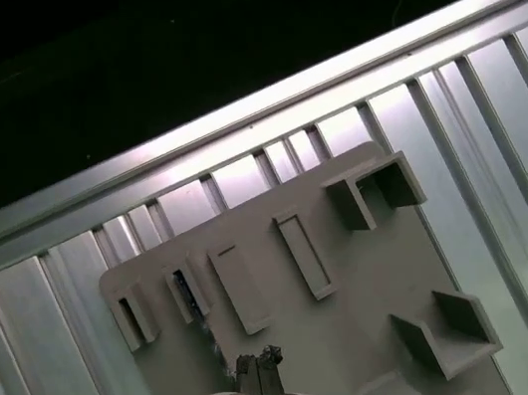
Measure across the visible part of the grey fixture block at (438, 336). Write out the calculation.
Real size ≈ 5.0 cm
Opposite edges: (411, 352), (483, 312)
Apparent size = √((483 - 411)² + (352 - 312)²) = 82 px
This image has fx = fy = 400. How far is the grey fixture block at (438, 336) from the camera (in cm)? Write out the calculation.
Distance from the camera = focal length · real size / apparent size = 400 · 5.0 / 82 = 24.4 cm
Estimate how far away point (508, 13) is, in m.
0.279
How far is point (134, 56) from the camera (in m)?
1.080
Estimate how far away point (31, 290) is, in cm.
25.7
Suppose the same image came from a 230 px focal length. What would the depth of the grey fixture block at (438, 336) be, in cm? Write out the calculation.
Distance from the camera = focal length · real size / apparent size = 230 · 5.0 / 82 = 14.0 cm
